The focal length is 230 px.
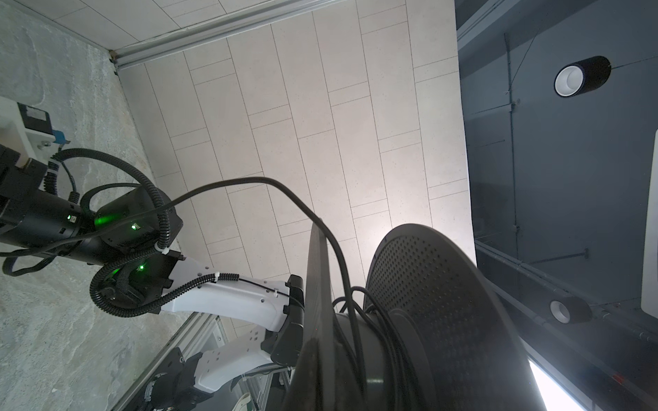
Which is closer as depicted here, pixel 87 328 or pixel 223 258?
pixel 87 328

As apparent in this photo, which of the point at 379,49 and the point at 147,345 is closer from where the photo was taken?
the point at 147,345

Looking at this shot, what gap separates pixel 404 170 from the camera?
2.521 feet

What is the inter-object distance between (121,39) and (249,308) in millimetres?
752

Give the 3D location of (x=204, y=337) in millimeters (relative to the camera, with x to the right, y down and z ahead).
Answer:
(-398, 395, 706)

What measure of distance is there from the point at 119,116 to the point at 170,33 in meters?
0.252

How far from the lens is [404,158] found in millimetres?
762

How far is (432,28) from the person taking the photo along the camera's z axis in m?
0.700

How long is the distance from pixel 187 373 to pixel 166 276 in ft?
0.947

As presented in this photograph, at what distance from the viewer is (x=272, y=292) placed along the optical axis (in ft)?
1.205

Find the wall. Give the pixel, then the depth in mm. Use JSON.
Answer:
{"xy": [321, 122], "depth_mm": 732}

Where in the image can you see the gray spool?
[447, 303]

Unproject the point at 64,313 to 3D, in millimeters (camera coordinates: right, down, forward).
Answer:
(-457, 173, 369)

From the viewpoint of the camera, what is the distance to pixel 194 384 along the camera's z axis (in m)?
0.435

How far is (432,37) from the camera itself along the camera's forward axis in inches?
27.71

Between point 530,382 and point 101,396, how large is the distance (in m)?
0.642

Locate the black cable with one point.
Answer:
(356, 332)

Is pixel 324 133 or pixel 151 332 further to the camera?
pixel 324 133

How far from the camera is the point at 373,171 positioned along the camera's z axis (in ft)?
2.511

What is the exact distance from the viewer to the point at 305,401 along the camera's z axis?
0.059m
